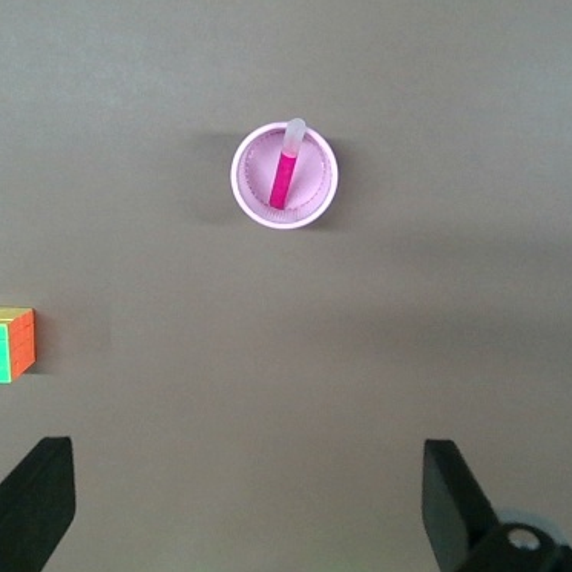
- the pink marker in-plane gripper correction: Right 0.019 m and up 0.133 m.
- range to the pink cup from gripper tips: 0.436 m.
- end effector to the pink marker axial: 0.334 m.
